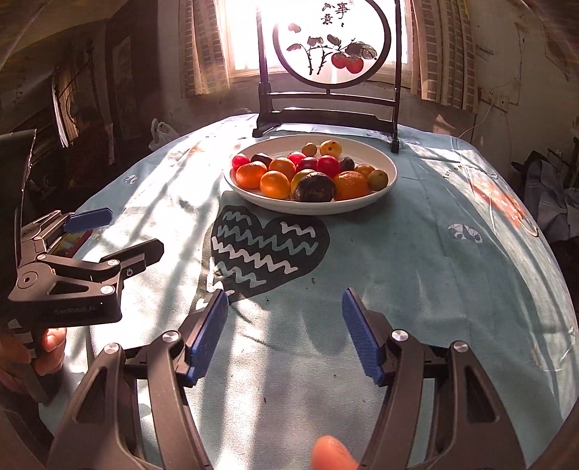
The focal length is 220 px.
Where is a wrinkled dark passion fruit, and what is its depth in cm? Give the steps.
Location: (313, 188)
Opposite edges: (311, 202), (316, 171)
Size in the image = √((316 - 311)² + (202 - 171)²) = 31 px
Physical size ≈ 3.3 cm
Depth = focal length × physical size / size in the image = 220 × 3.3 / 31 = 23.4 cm
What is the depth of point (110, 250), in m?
0.240
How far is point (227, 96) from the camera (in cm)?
113.9
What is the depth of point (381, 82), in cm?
82.9
